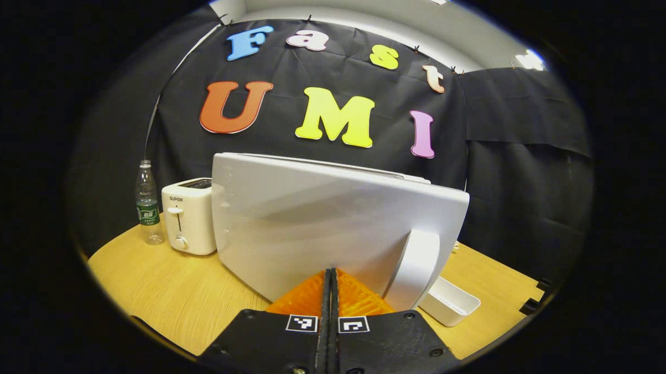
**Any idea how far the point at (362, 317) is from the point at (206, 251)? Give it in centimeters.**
Approx. 36.1 centimeters.

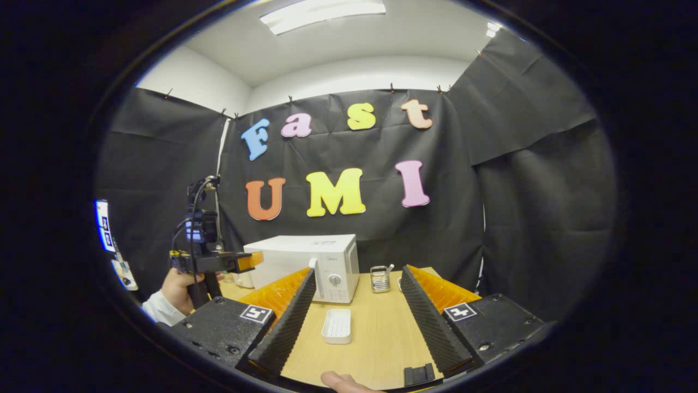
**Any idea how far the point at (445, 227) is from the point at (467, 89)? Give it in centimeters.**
Approx. 103.3 centimeters.

